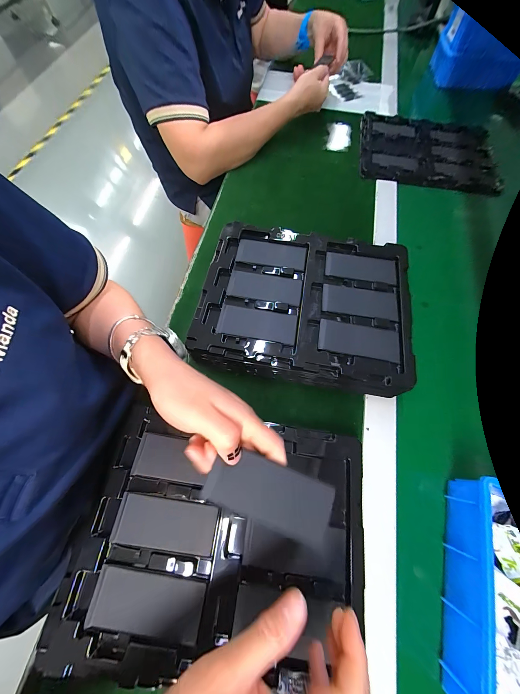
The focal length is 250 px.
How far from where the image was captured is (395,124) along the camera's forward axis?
1.864ft

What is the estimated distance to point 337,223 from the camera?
522 mm

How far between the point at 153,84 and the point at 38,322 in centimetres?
47.6

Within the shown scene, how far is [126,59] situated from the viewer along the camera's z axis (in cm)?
43.6

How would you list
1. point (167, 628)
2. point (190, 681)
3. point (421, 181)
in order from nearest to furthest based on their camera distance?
point (190, 681)
point (167, 628)
point (421, 181)

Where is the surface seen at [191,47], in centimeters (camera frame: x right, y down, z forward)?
(-11.2, -49.1, 41.5)

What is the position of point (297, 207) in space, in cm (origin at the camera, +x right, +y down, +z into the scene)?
(7.5, -27.7, 50.4)

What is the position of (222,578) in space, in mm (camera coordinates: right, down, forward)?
(-35, 218, 238)

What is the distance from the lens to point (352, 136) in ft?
1.74

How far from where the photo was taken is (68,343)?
0.22 metres

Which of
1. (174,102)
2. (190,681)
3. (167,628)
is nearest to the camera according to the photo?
(190,681)

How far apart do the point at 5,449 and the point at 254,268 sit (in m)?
0.31

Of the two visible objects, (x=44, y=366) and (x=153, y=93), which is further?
(x=153, y=93)

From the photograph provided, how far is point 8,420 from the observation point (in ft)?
0.53

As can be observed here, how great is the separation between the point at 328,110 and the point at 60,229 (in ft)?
2.19

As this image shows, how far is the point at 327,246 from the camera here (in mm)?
372

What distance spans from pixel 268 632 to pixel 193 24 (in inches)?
29.25

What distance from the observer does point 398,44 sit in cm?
78.4

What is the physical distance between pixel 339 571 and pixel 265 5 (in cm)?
110.8

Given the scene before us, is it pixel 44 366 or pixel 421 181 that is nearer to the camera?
pixel 44 366

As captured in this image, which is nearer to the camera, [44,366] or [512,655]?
[44,366]

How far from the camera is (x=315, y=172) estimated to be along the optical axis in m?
0.52

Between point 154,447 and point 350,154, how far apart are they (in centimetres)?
63.7
